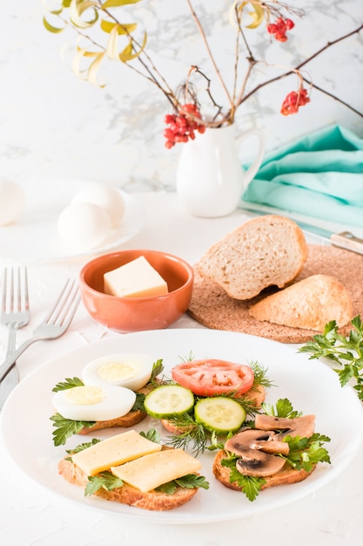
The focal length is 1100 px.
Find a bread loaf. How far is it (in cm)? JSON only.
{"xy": [256, 256], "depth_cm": 97.4}
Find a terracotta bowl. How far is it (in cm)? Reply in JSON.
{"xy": [137, 305], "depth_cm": 88.2}
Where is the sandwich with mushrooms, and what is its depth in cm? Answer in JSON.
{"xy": [271, 451], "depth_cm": 68.6}
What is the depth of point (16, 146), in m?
1.25
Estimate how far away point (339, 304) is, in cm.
89.2
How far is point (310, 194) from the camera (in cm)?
118.9
